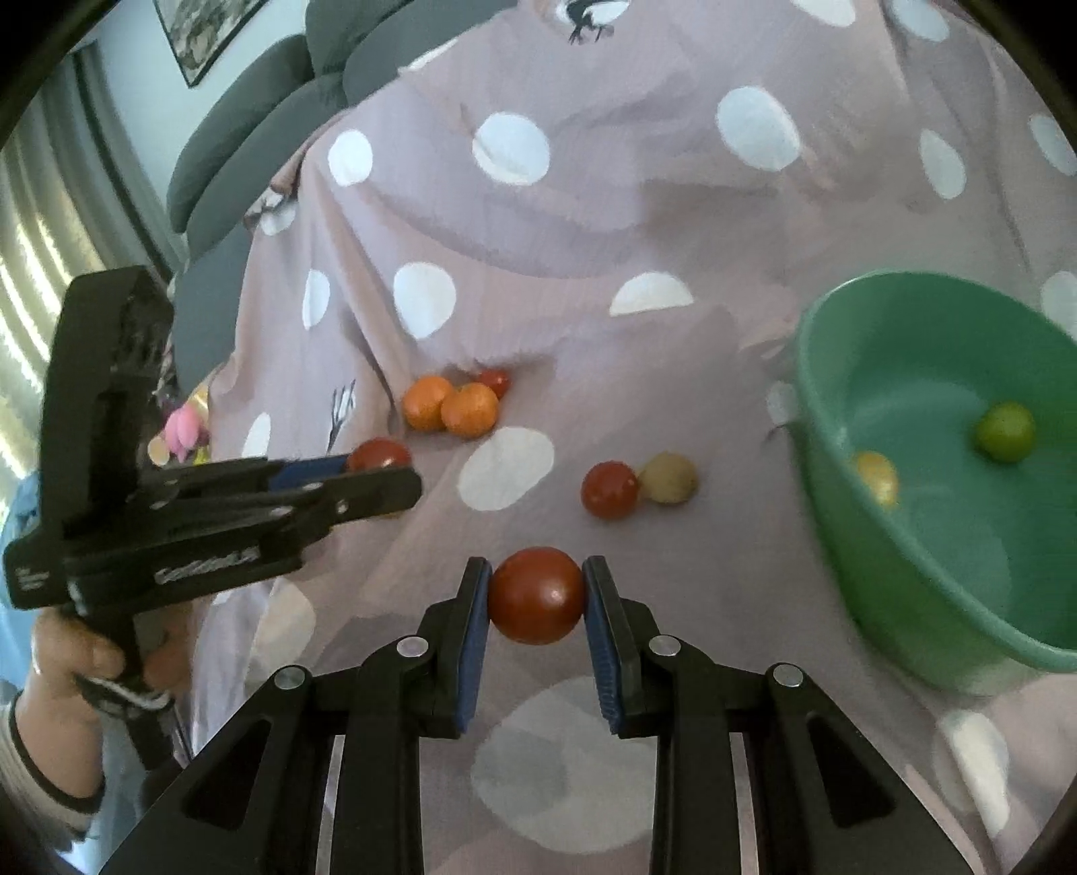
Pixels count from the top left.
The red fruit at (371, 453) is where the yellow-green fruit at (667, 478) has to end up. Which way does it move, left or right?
Left.
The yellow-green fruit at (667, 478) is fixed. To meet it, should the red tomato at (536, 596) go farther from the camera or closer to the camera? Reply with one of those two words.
Farther.
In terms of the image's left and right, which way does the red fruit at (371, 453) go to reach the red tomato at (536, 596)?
Right.
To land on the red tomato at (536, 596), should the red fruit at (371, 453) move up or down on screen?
Down.
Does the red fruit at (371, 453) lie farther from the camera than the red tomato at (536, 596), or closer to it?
Farther.
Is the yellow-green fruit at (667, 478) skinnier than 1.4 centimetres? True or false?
False.
